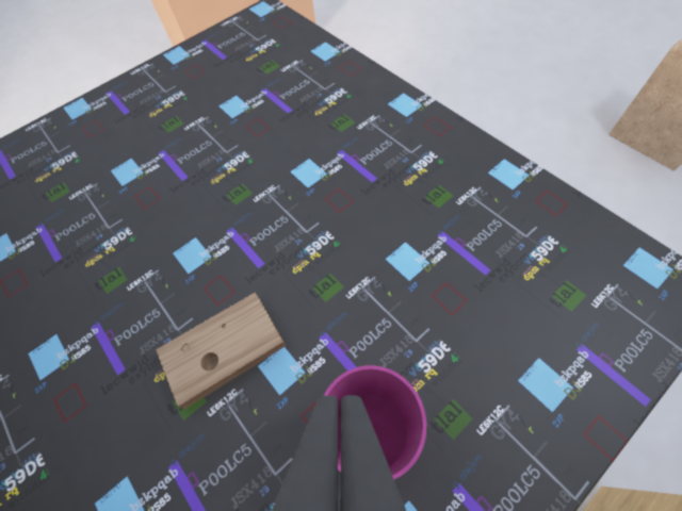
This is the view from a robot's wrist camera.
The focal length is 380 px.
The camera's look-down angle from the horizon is 61 deg.
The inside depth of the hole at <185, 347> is 0.3 cm.
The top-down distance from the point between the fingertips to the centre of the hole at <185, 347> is 16.3 cm.
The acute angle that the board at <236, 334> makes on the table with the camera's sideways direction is 32 deg.
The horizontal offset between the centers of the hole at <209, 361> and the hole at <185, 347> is 2.6 cm.
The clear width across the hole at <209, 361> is 1.5 cm.
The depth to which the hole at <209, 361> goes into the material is 1.3 cm.
